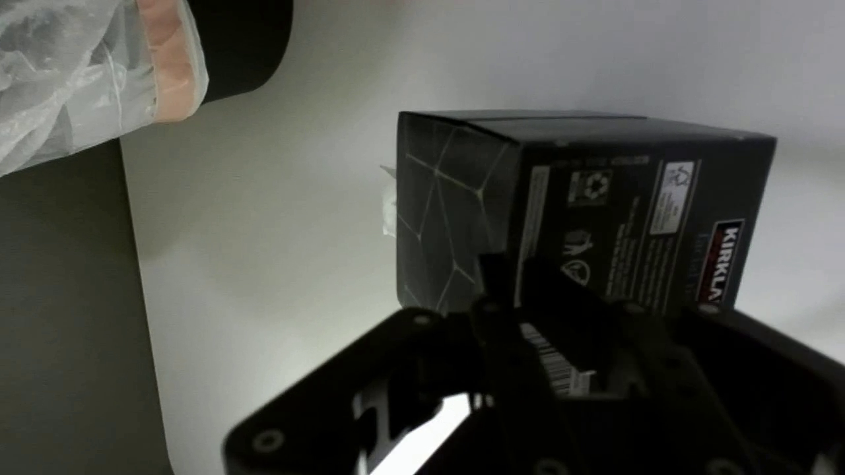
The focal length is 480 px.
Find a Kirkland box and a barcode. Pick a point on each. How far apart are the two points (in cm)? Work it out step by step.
Kirkland box: at (620, 195), depth ≈ 16.9 cm
Barcode: at (570, 381), depth ≈ 18.2 cm
Gap across the image ≈ 7.0 cm
Depth gap = 18.2 − 16.9 = 1.3 cm
Total distance = √(gap across the image² + depth gap²) = √(7.0² + 1.3²) = 7.1 cm
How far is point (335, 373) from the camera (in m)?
0.101
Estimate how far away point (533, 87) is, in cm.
30.4
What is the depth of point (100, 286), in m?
0.648
